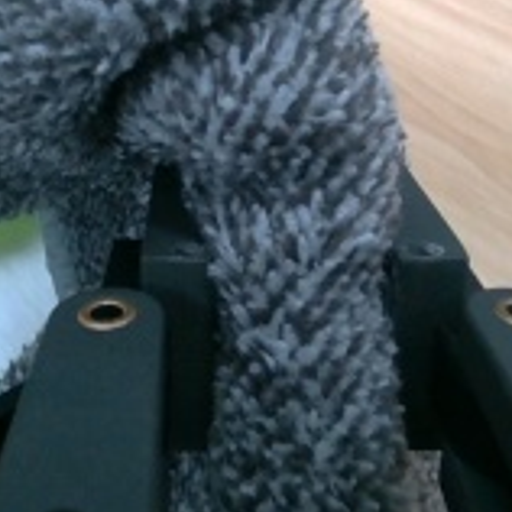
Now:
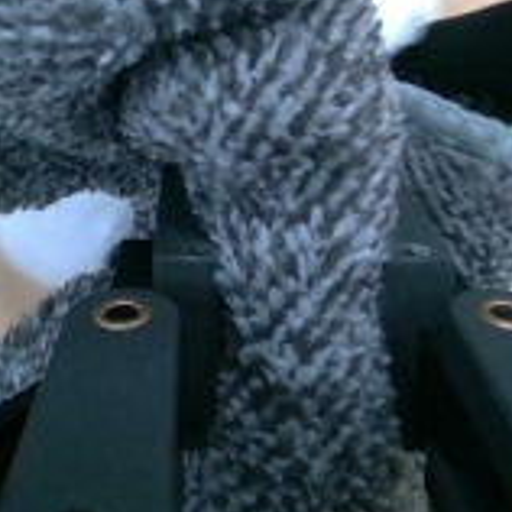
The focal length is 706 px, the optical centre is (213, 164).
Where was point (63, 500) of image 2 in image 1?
on the gripper
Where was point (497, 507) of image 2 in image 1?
on the gripper
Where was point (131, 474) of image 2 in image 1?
on the gripper
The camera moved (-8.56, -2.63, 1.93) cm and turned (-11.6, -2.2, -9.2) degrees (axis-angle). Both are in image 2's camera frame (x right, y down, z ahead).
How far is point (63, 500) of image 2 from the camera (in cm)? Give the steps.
In image 1: it moves with the camera, so can't triangulate
Depth ≈ 5.0 cm
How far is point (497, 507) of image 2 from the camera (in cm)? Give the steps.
In image 1: it moves with the camera, so can't triangulate
Depth ≈ 6.3 cm
